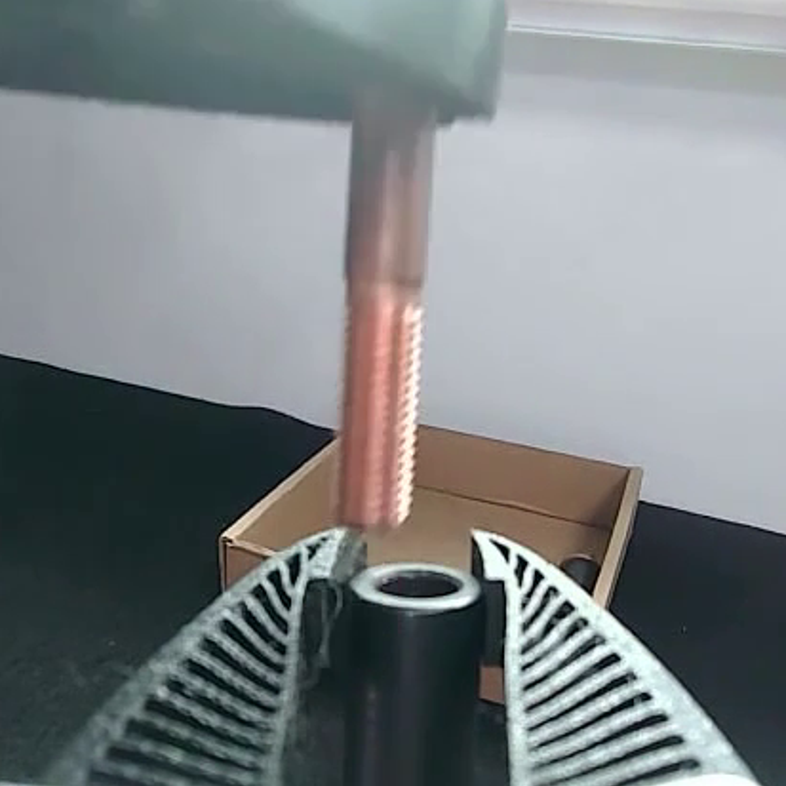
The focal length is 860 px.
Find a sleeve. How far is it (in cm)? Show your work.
Position in the image: (410, 720)
Opposite edges: (345, 708), (474, 708)
Size in pixels = 474 - 345 = 129 px
True size ~ 1.8 cm
Distance from the camera = focal length * true size / size in pixels = 860 * 1.8 / 129 = 12.0 cm
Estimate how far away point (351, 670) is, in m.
0.12
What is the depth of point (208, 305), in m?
0.58
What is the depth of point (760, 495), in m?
0.48
